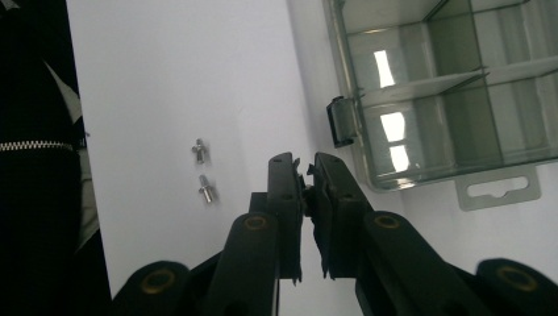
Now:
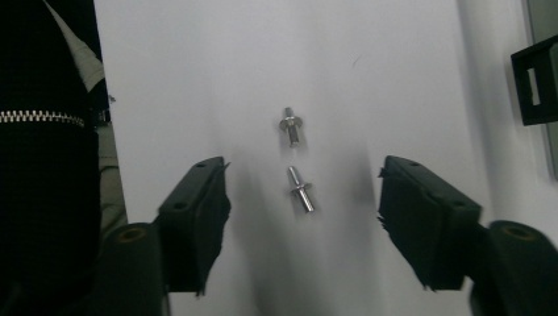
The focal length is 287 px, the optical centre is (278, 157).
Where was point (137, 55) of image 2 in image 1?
[105, 107]
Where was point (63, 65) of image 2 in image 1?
[55, 106]
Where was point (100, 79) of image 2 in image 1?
[80, 116]
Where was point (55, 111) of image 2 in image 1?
[52, 140]
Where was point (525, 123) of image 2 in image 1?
[336, 146]
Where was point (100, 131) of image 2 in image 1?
[81, 153]
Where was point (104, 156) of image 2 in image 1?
[84, 171]
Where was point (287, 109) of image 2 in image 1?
[198, 140]
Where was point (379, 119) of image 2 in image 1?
[255, 145]
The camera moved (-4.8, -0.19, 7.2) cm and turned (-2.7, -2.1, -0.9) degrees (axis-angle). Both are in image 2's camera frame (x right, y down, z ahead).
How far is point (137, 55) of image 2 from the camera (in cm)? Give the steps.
Match in image 1: (105, 107)
Lens distortion: small
Corrected for the turn = (105, 107) rotated by (2.7, 2.1, 0.9) degrees = (118, 92)
Disparity in y = 92 − 55 = 37 px
Pixels from centre = 92 − 157 = -65 px
Depth = (focal length × move down − pixels from centre × move ahead) / disparity = (287 × (-0.19) − (-65) × 7.2) / 37 = (-54.53 − (-468)) / 37 = 413.47 / 37 = 11.2 cm
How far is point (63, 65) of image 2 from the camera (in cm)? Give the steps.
Match in image 1: (55, 106)
Lens distortion: small
Corrected for the turn = (55, 106) rotated by (2.7, 2.1, 0.9) degrees = (70, 90)
Disparity in y = 90 − 65 = 25 px
Pixels from centre = 90 − 157 = -67 px
Depth = (focal length × move down − pixels from centre × move ahead) / disparity = (287 × (-0.19) − (-67) × 7.2) / 25 = (-54.53 − (-482.4)) / 25 = 427.87 / 25 = 17.1 cm
